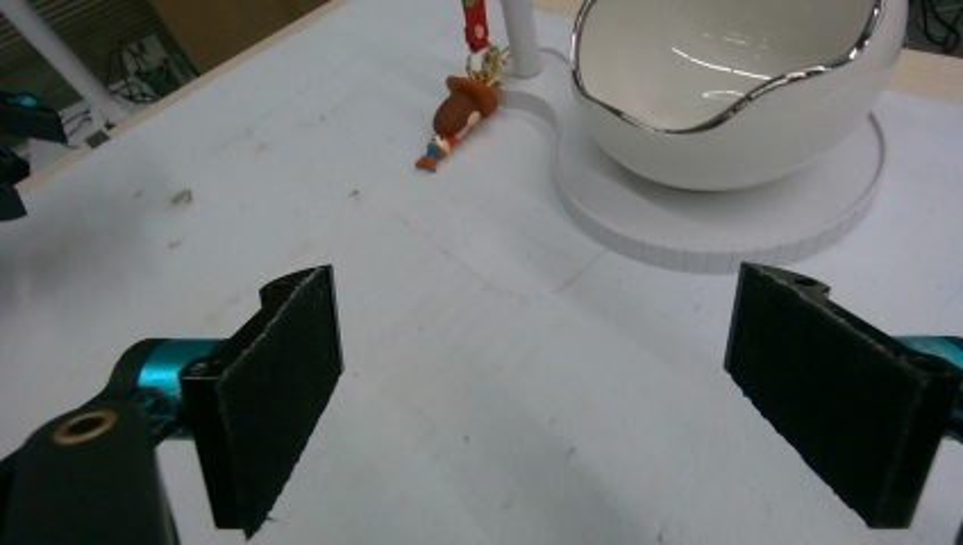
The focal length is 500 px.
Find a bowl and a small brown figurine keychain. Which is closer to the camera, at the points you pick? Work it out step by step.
Bowl: pixel (727, 85), depth ≈ 26.6 cm
Small brown figurine keychain: pixel (469, 105), depth ≈ 33.2 cm
Depths: 26.6 < 33.2
Closer to the camera: bowl
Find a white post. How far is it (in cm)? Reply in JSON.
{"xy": [37, 32], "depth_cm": 162.4}
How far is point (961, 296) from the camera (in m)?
0.20
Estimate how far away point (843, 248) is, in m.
0.23
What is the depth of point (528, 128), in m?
0.34
